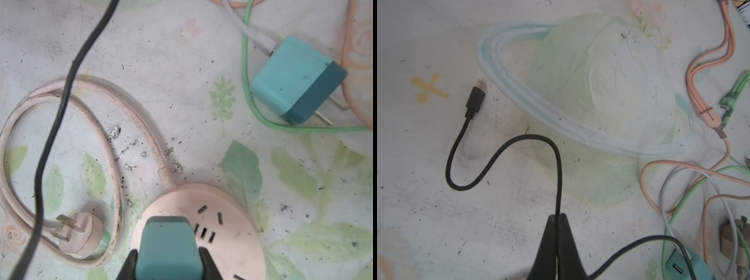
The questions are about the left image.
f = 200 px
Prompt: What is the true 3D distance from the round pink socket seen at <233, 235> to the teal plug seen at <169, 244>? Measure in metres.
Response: about 0.075 meters

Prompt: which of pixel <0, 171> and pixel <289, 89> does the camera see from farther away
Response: pixel <0, 171>

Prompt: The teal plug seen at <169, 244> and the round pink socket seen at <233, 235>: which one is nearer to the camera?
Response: the teal plug

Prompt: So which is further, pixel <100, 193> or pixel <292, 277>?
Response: pixel <100, 193>

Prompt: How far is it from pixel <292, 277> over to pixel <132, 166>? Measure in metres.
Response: about 0.157 meters

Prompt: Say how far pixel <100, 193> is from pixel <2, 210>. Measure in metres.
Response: about 0.130 meters

